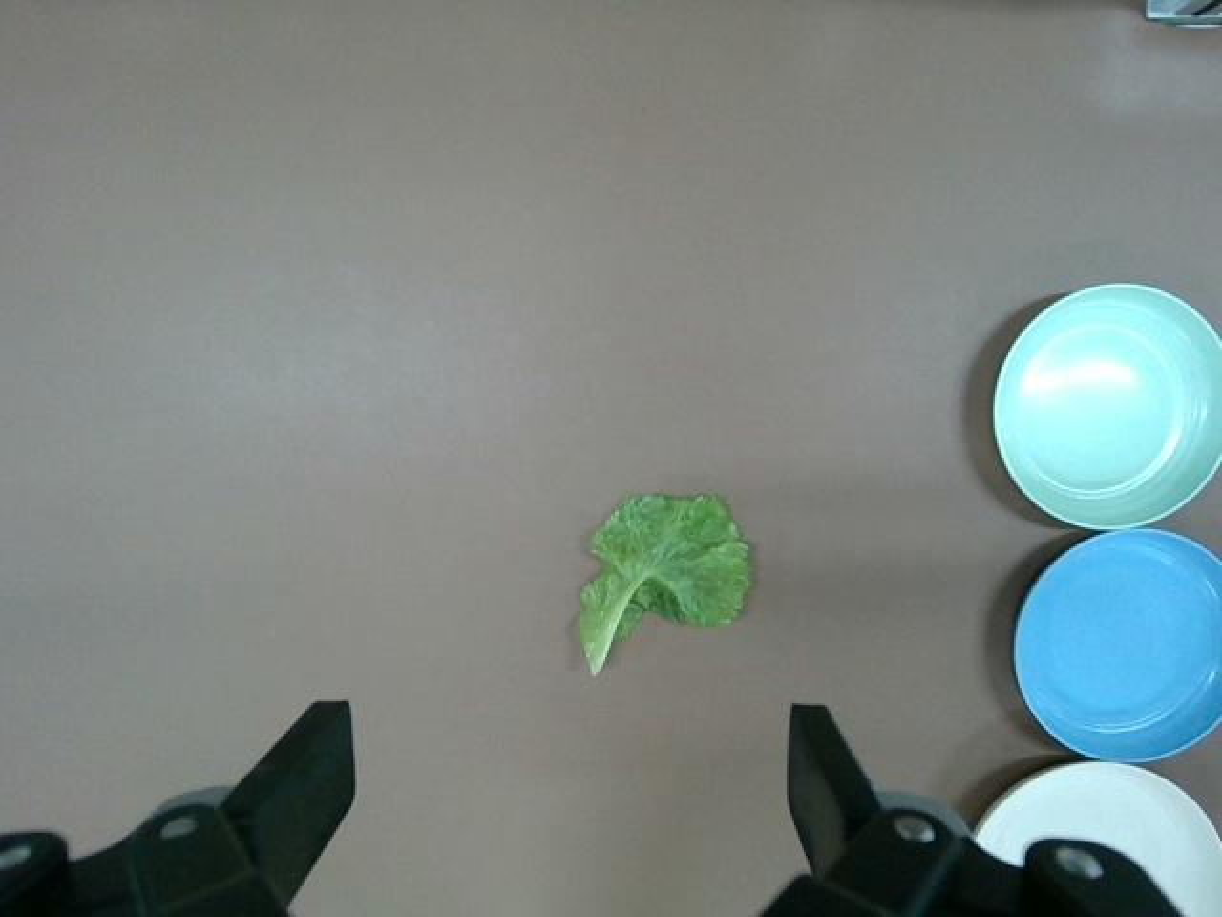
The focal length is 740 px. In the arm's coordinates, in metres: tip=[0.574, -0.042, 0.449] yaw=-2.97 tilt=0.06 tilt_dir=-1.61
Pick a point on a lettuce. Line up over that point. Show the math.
Lettuce: at (665, 574)
Going straight down, the gripper lands at: (599, 525)
Error right in the image ~ 0.053 m
Error up in the image ~ -0.040 m
Image right, in the arm's axes = (cos(yaw), sin(yaw)) = (cos(-2.97), sin(-2.97)) = (-0.985, -0.171)
Image up, in the arm's axes = (-sin(yaw), cos(yaw)) = (0.171, -0.985)
Move = error right * image right + error up * image up = 0.053 * (-0.985, -0.171) + (-0.040) * (0.171, -0.985) = (-0.059, 0.030) m
Goal = tip + move = (0.574, -0.042) + (-0.059, 0.030) = (0.515, -0.012) m
Distance to move = sqrt((-0.059)**2 + 0.030**2) = 0.066 m
Already lined up (within 0.02 m)? 0.066 >= 0.02, so no
